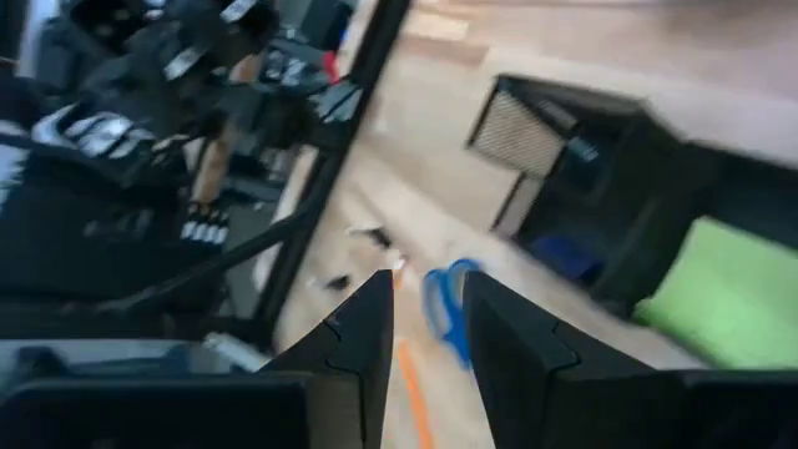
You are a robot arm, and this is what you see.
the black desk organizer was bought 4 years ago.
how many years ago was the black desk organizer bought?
4 years ago
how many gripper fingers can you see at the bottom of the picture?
there are two gripper fingers.
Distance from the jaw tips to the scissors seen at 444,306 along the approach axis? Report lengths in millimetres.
242 millimetres
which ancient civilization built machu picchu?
machu picchu was built by the inca.
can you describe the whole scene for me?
it's a blurry, tilted view from a gripper over a light wooden surface with some stationery on it. there's a black organizer with mesh on the right holding something bright green, and a cluttered dark area with cables on the left. a few small items, including something long and orange, lie in between.
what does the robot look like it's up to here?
probably tidying or picking up desk supplies
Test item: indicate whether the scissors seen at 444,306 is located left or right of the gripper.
right
